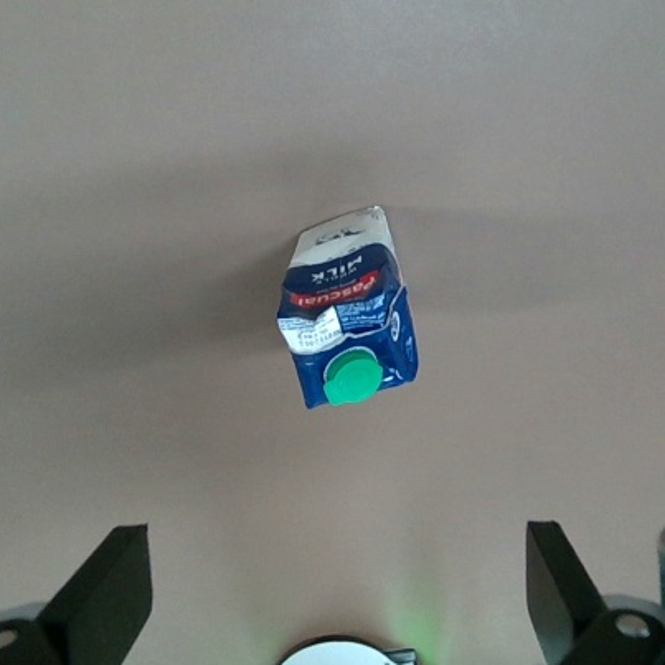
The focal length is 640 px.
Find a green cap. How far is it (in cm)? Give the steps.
Location: (352, 377)
Edge pixels: (326, 379), (381, 372)
Apparent size = √((381 - 326)² + (379 - 372)²) = 55 px
True size ≈ 3.2 cm
Depth = focal length · true size / apparent size = 640 · 3.2 / 55 = 37.2 cm
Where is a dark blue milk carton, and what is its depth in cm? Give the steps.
Location: (345, 319)
Edge pixels: (281, 327), (406, 292)
Apparent size = √((406 - 281)² + (327 - 292)²) = 130 px
True size ≈ 7.8 cm
Depth = focal length · true size / apparent size = 640 · 7.8 / 130 = 38.4 cm
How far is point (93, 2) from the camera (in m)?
0.470
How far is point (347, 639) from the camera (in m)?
0.693
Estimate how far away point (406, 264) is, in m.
0.555
